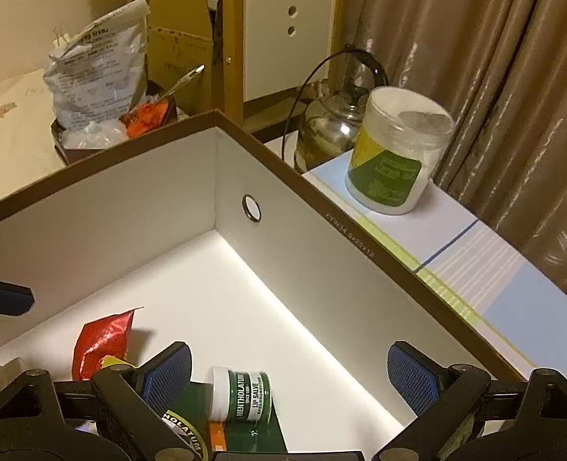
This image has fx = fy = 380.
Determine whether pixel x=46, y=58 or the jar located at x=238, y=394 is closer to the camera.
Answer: The jar located at x=238, y=394.
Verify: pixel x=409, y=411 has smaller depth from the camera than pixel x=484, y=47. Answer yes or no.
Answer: Yes.
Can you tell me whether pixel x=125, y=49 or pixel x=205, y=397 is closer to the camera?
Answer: Pixel x=205, y=397.
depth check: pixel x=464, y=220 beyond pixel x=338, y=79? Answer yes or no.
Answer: No.
